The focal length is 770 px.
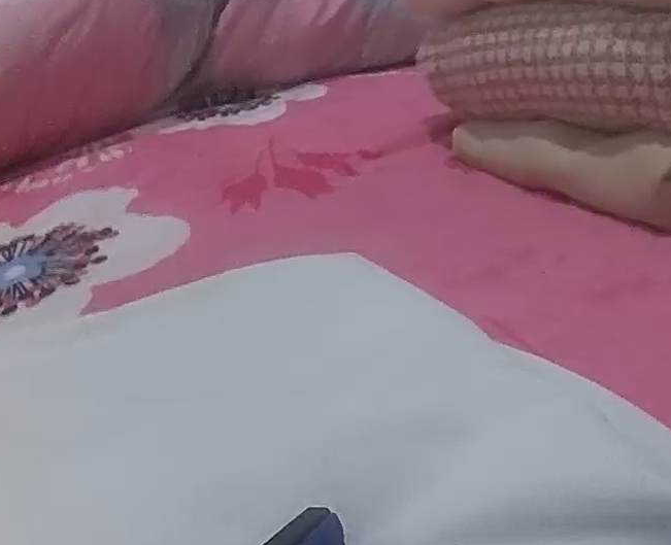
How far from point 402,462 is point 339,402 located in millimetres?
32

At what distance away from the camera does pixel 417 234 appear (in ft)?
1.366

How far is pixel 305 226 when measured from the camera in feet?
1.484

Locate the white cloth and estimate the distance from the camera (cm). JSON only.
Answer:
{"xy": [233, 436], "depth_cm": 18.7}

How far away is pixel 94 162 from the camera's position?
2.168 feet

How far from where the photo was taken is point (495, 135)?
0.507 metres

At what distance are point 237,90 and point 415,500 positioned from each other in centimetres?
74.3

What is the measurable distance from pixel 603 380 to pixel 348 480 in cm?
12.3

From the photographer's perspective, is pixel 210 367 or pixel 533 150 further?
pixel 533 150

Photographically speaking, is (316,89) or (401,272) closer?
(401,272)

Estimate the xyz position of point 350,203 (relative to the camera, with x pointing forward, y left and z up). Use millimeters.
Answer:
(482, -9, 43)

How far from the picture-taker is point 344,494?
0.522 ft

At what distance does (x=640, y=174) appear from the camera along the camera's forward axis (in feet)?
1.246

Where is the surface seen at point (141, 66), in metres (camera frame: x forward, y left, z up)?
(0.724, 0.195, 0.200)

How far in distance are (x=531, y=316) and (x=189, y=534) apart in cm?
18.8

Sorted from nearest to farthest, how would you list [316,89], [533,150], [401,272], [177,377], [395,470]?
[395,470] → [177,377] → [401,272] → [533,150] → [316,89]

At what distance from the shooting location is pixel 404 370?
20.5 centimetres

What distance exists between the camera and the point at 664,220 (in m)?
0.376
